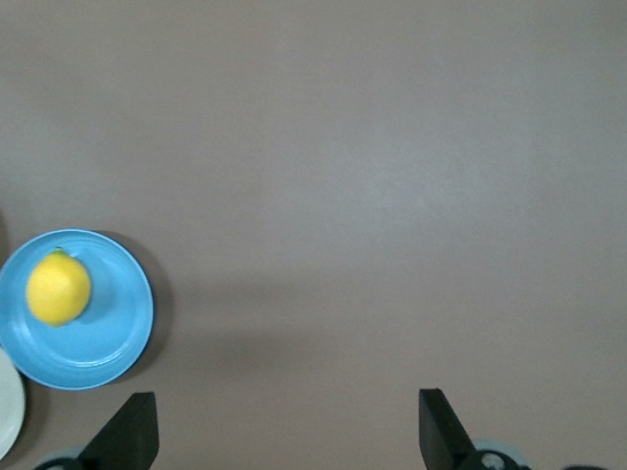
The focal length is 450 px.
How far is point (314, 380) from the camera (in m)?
0.56
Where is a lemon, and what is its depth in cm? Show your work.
Location: (59, 289)
Endpoints: (35, 267), (81, 313)
Span in pixels = √((81 − 35)² + (313 − 267)²) = 65 px
Actual span ≈ 7.3 cm
Distance = focal length × actual span ÷ span in pixels = 450 × 7.3 ÷ 65 = 50.5 cm
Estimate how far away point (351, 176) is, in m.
0.56
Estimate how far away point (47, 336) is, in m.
0.56
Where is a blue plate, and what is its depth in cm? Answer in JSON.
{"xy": [109, 336], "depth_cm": 55.7}
